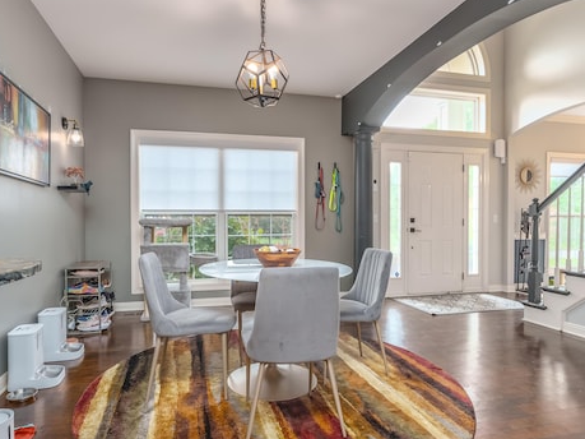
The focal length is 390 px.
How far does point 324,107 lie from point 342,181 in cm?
98

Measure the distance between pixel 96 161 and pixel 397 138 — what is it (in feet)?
12.5

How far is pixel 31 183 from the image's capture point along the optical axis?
9.32 feet

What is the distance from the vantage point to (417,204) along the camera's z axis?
553 centimetres

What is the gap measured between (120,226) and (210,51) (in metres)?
2.18

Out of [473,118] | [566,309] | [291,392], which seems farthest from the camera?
[473,118]

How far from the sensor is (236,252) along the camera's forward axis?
3.40 m

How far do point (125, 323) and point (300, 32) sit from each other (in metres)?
3.26

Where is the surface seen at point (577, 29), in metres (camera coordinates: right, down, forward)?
(3.24, -2.15, 4.63)

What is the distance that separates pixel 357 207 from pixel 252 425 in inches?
133

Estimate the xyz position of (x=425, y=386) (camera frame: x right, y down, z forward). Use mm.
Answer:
(845, 1064, 2543)

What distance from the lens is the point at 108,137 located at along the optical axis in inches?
175

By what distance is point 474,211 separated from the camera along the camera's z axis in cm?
578

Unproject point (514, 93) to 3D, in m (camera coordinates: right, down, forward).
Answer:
(3.07, -1.74, 5.62)

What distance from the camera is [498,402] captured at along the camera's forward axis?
235cm

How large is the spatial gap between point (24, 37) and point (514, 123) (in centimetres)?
576

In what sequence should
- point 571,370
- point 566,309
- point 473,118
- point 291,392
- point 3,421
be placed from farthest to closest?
point 473,118 > point 566,309 > point 571,370 > point 291,392 > point 3,421

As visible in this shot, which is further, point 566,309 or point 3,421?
point 566,309

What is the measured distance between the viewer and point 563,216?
6.06 metres

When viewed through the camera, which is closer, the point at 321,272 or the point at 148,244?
the point at 321,272

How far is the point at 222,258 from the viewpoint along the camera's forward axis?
15.8 ft

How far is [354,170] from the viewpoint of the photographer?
5161mm

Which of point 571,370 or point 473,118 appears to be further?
point 473,118
